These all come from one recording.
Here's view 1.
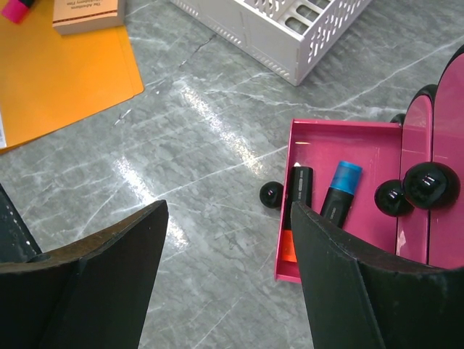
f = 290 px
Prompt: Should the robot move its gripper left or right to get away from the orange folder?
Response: Right

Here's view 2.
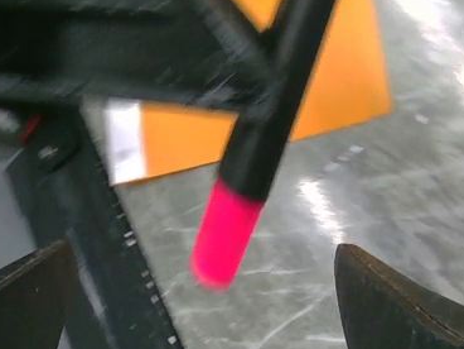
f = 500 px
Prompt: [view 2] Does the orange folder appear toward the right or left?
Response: Right

